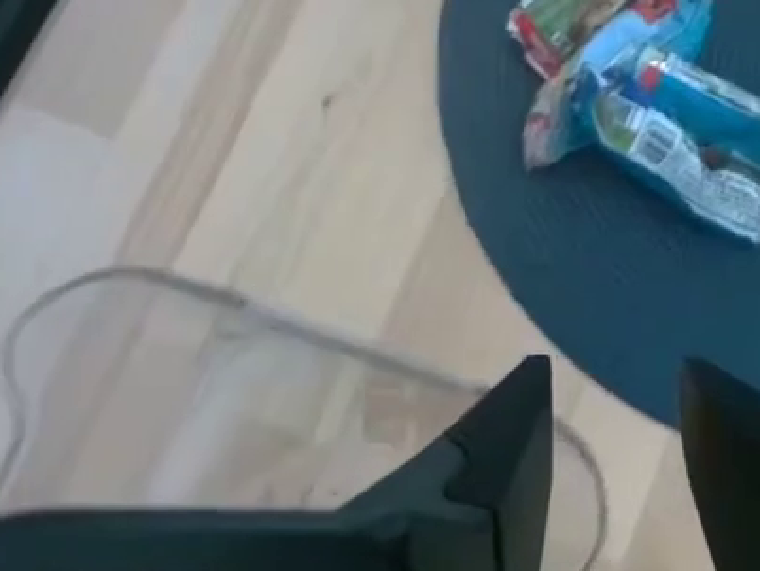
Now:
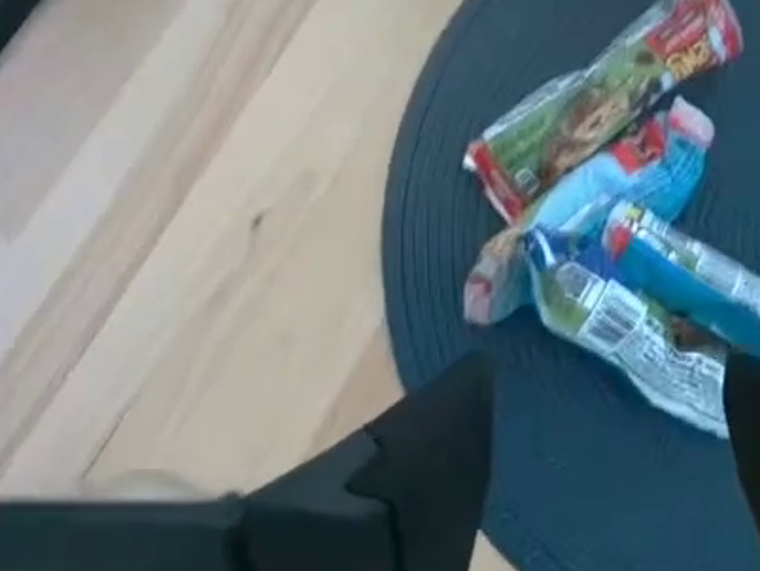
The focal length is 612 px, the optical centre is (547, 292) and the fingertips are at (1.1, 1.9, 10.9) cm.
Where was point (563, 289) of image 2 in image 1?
[612, 115]
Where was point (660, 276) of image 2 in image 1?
[689, 105]
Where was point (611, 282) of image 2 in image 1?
[651, 109]
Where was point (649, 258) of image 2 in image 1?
[677, 89]
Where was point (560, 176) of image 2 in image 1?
[590, 35]
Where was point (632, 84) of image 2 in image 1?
out of view
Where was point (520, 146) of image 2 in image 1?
[554, 10]
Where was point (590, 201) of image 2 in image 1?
[620, 50]
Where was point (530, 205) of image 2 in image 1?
[567, 61]
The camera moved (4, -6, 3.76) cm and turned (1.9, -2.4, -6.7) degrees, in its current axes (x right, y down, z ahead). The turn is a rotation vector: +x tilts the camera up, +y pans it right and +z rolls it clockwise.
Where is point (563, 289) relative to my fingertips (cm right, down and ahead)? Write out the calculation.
Same point in image 1: (612, 115)
Lens distortion: small
Without the rotation = (612, 115) rotated by (-1.9, 2.4, 6.7) degrees = (656, 146)
Parallax in y = 146 − 289 = -143 px
Pixels from centre = 146 − 292 = -146 px
Depth = (focal length × move down − pixels from centre × move ahead) ÷ parallax = (612 × (-6) − (-146) × 3.76) ÷ (-143) = (-3672 − (-548.96)) ÷ (-143) = -3123.04 ÷ (-143) = 21.8 cm
Right of the camera = (x − centre x) × depth ÷ focal length = (563 − 547) × 21.8 ÷ 612 = 0.6 cm
Down from the camera = (y − centre y) × depth ÷ focal length = (289 − 292) × 21.8 ÷ 612 = -0.1 cm
Offset = (right, down, depth) − fingertips = (0.6, -0.1, 21.8) − (1.1, 1.9, 10.9) = (-0.5, -2.0, 10.9) cm
Between the fingers? no
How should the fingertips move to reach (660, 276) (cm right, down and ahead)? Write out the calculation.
Same point in image 1: (689, 105)
Lens distortion: small
Without the rotation = (689, 105) rotated by (-1.9, 2.4, 6.7) degrees = (735, 144)
Parallax in y = 144 − 276 = -132 px
Pixels from centre = 144 − 292 = -148 px
Depth = (focal length × move down − pixels from centre × move ahead) ÷ parallax = (612 × (-6) − (-148) × 3.76) ÷ (-132) = (-3672 − (-556.48)) ÷ (-132) = -3115.52 ÷ (-132) = 23.6 cm
Right of the camera = (x − centre x) × depth ÷ focal length = (660 − 547) × 23.6 ÷ 612 = 4.4 cm
Down from the camera = (y − centre y) × depth ÷ focal length = (276 − 292) × 23.6 ÷ 612 = -0.6 cm
Offset = (right, down, depth) − fingertips = (4.4, -0.6, 23.6) − (1.1, 1.9, 10.9) = (3.3, -2.5, 12.7) cm
Between the fingers? no
